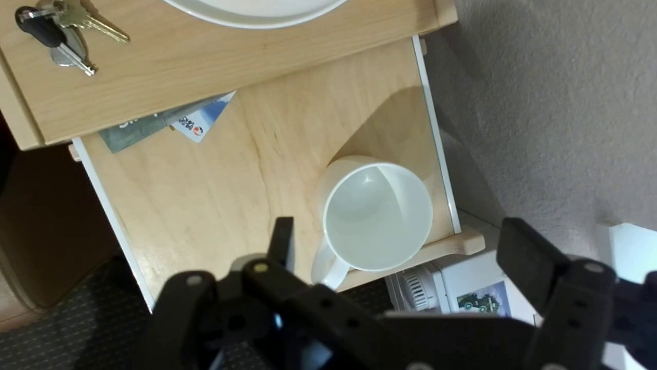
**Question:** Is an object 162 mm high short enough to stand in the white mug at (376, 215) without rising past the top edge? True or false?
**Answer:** False.

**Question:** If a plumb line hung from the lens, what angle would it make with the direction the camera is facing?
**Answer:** 15°.

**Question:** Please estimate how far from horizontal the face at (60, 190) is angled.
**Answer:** 87°.

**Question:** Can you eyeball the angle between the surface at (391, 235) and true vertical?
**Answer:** 10°.

